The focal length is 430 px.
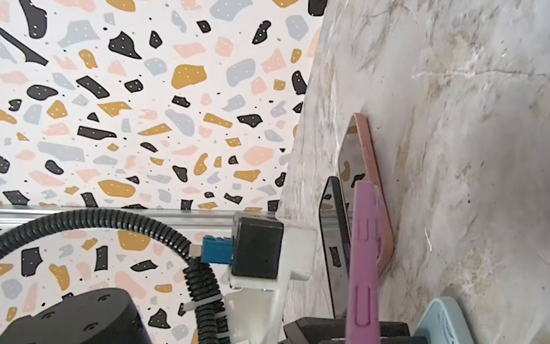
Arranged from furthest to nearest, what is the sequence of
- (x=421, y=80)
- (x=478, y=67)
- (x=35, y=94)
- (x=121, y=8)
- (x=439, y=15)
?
(x=35, y=94)
(x=121, y=8)
(x=421, y=80)
(x=439, y=15)
(x=478, y=67)

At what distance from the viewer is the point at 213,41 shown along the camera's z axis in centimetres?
71.1

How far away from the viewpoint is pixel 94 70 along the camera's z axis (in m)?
0.747

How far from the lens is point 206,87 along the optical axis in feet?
2.533

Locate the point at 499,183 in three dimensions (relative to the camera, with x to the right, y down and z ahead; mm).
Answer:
(117, 5, 209)

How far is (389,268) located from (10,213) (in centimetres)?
88.2

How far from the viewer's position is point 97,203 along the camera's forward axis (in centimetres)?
98.6

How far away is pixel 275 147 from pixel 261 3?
0.927 ft

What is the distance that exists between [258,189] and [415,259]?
27.33 inches

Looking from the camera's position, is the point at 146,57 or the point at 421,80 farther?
the point at 146,57

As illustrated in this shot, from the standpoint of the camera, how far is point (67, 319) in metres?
0.225

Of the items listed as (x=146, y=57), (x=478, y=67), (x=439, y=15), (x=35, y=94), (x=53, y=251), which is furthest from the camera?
(x=53, y=251)

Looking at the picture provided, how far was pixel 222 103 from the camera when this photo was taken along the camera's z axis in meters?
0.797

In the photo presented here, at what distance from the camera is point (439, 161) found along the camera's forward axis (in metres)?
0.272

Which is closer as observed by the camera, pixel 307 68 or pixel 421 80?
pixel 421 80

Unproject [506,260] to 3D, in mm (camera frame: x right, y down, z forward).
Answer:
(117, 41, 197)

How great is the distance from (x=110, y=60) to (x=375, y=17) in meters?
0.459

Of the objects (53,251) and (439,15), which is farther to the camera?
(53,251)

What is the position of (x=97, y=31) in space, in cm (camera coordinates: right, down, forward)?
(-23.7, -17.5, 70.1)

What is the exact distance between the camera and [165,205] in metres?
1.003

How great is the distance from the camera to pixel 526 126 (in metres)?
0.192

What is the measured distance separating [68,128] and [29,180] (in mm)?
166

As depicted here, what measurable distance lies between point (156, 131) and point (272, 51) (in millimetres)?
262
